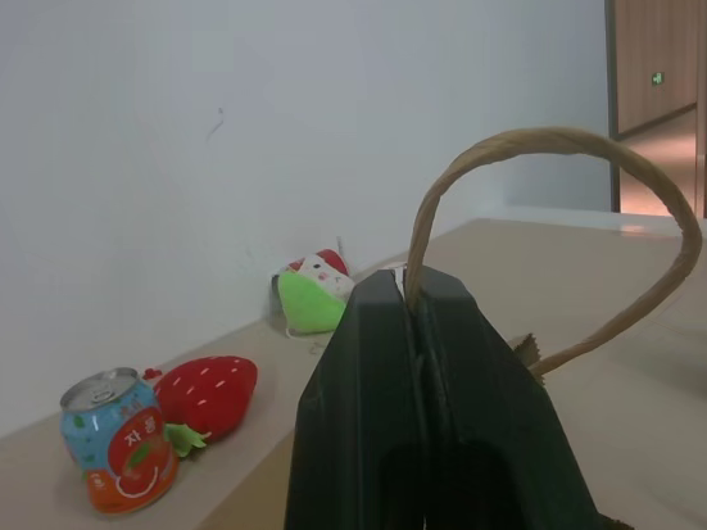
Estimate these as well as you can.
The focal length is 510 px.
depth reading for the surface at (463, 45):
32.8 inches
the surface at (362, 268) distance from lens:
29.4 inches
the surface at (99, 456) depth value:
13.5 inches
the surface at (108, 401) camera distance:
14.0 inches
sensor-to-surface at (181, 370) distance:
17.1 inches
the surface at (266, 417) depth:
17.5 inches
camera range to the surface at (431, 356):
2.6 inches
